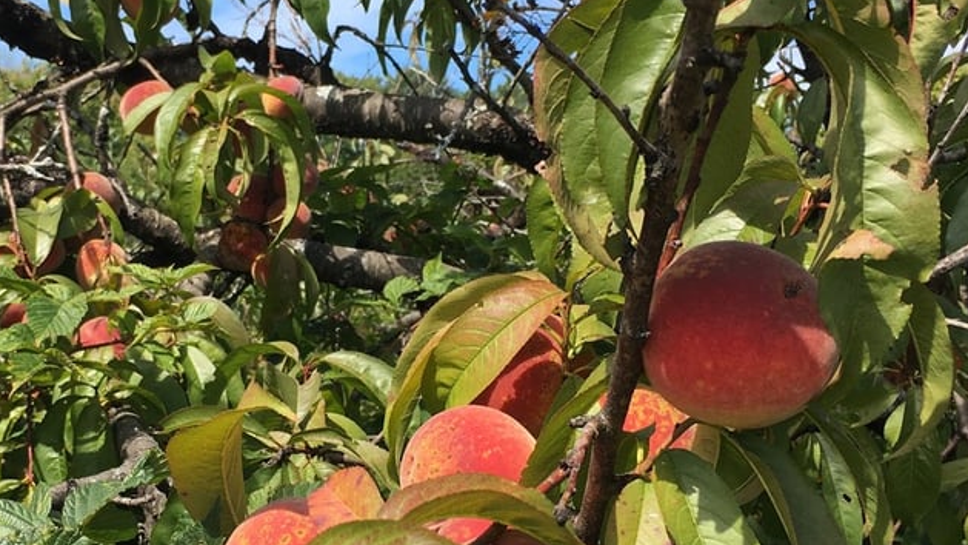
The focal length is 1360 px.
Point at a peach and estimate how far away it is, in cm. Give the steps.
Location: (737, 336)
Opposite edges: (659, 277), (816, 394)
Size in the image = sqrt((816 - 659)**2 + (394 - 277)**2) = 196 px
Actual size ~ 6.6 cm
Depth = focal length * actual size / size in the image = 1360 * 6.6 / 196 = 45.8 cm
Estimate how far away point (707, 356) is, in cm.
44.8
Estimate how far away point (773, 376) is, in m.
0.452
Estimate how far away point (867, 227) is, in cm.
42.5
